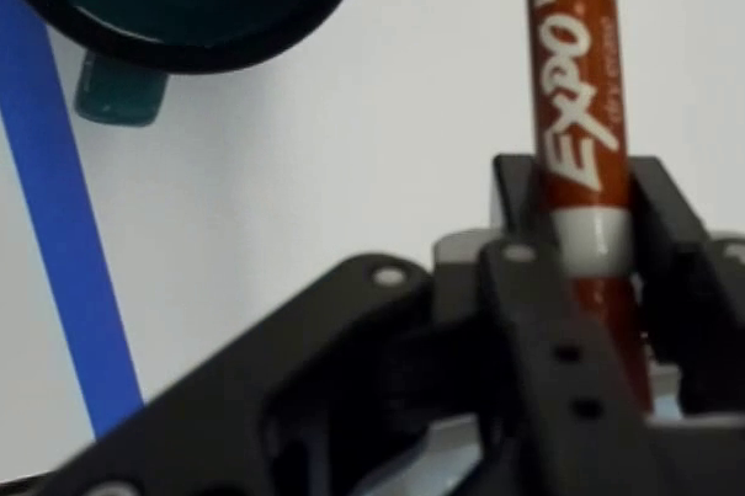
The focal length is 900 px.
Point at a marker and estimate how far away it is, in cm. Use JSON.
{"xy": [574, 20], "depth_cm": 16.0}
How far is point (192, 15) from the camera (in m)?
0.281
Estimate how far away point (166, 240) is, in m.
0.375
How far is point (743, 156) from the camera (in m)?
0.419
